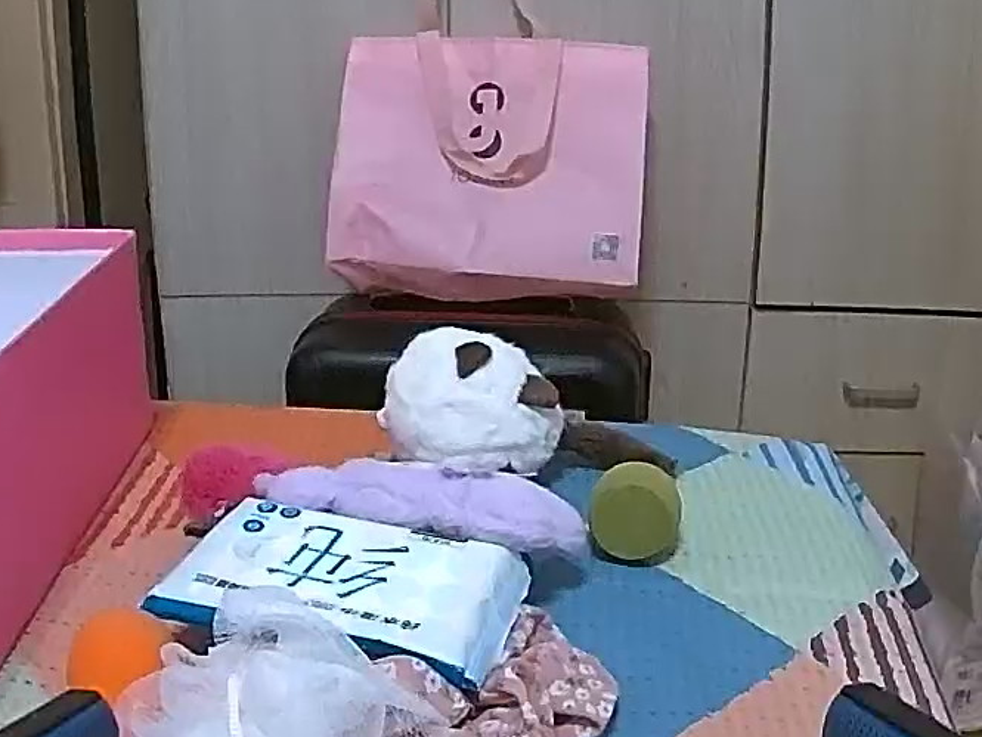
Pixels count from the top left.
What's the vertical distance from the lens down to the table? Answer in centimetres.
24.2
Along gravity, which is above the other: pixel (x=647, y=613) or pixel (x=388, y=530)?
pixel (x=388, y=530)
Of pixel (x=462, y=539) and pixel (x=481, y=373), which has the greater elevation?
pixel (x=481, y=373)
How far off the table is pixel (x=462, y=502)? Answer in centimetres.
4.8
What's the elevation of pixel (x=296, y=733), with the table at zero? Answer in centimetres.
3.8
